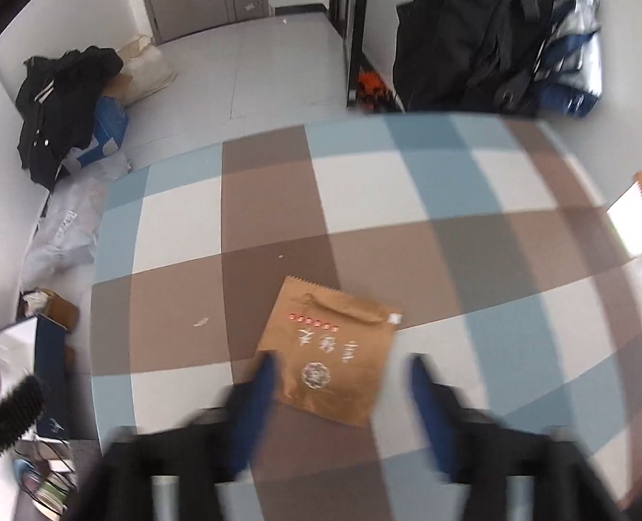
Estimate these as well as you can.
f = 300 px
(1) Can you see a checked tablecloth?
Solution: Yes
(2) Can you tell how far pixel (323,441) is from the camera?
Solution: 12 cm
